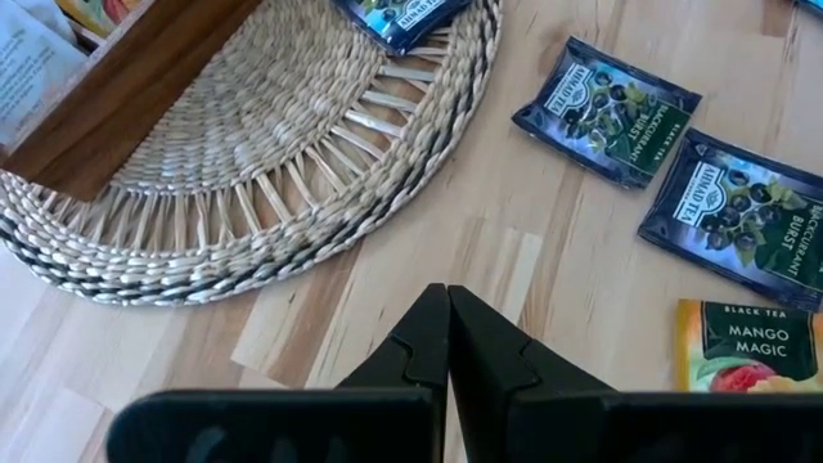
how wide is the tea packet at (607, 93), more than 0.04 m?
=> Yep.
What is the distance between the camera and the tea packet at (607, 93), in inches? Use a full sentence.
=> Seen from the camera, the tea packet at (607, 93) lies at a depth of 8.6 in.
